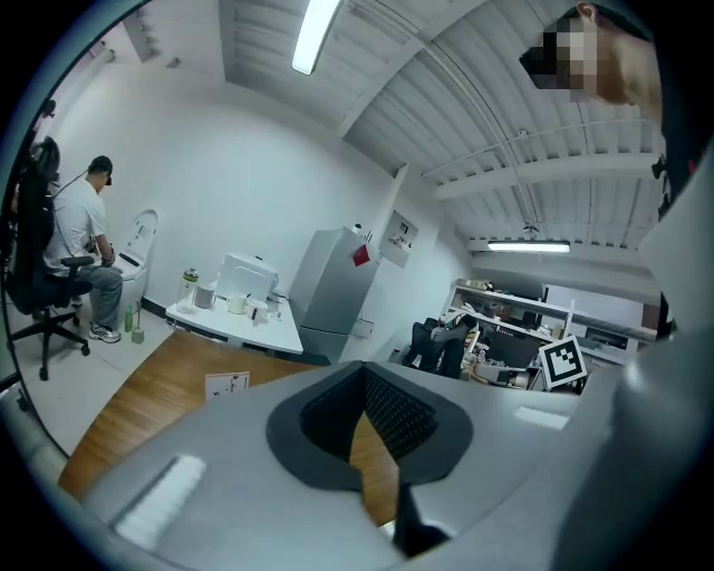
How much is the distance from point (211, 249) to point (315, 299)?
A) 1.8 meters
B) 3.9 meters
C) 1.2 meters
D) 2.6 meters
C)

Quick one: depth of point (424, 320)?
A) 2.7 meters
B) 1.7 meters
C) 4.3 meters
D) 1.0 meters
A)

what is distance of point (260, 182) to the camera
A) 0.4 meters
B) 2.9 meters
C) 1.4 meters
D) 0.7 meters
C)

Depth of point (420, 221) from the viewer?
A) 1.4 meters
B) 2.2 meters
C) 0.9 meters
B)

Estimate the camera's range to point (388, 339).
A) 2.3 meters
B) 1.4 meters
A)

